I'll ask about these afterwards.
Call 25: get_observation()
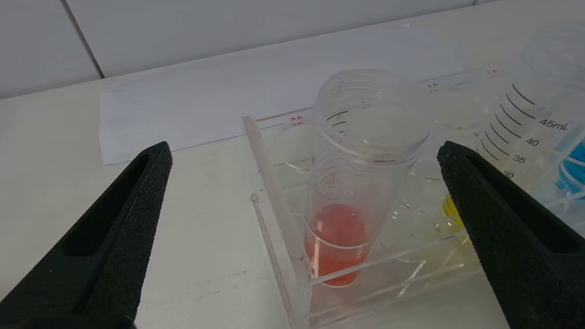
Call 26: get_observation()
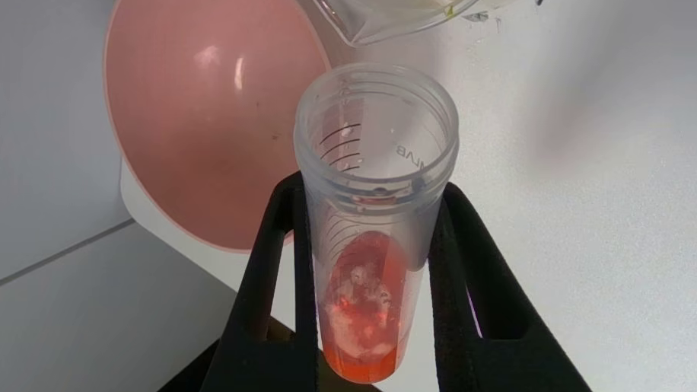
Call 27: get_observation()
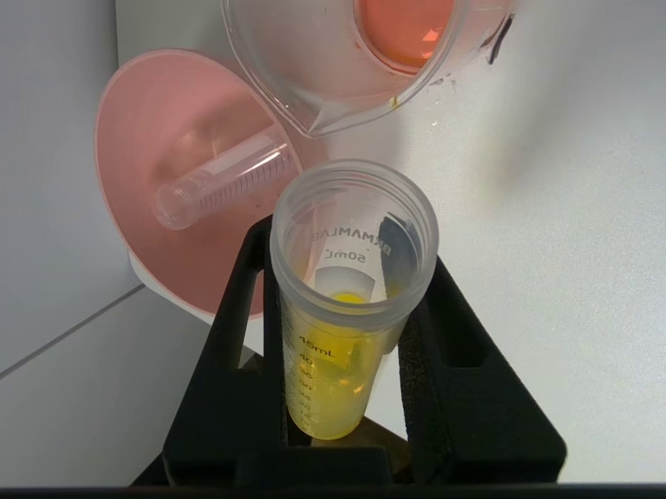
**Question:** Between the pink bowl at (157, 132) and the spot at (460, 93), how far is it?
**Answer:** ~18.1 centimetres

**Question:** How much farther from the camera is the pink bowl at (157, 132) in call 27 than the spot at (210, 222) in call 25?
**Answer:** 6.5 centimetres

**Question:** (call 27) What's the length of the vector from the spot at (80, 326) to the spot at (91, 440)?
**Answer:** ~18.0 centimetres

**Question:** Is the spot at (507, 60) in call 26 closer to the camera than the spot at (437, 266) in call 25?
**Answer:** no

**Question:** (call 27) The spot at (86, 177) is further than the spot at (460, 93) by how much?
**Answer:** ~10.1 centimetres

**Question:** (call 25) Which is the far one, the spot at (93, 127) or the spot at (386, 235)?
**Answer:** the spot at (93, 127)

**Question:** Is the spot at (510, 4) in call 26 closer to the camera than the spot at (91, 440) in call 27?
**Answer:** yes

